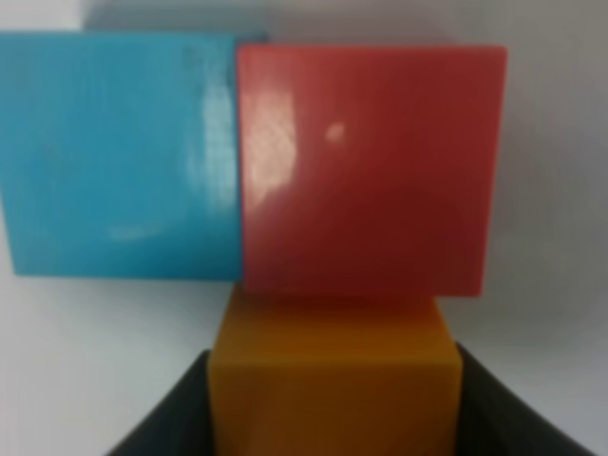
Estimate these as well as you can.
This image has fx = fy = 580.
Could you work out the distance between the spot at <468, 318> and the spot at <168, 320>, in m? about 0.080 m
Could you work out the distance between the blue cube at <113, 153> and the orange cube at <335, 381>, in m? about 0.059 m
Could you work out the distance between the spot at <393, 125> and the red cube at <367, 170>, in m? about 0.009 m
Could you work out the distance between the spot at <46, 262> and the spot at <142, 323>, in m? about 0.051 m
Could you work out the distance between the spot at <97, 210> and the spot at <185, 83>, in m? about 0.030 m
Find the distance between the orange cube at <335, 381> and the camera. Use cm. about 11.0 cm
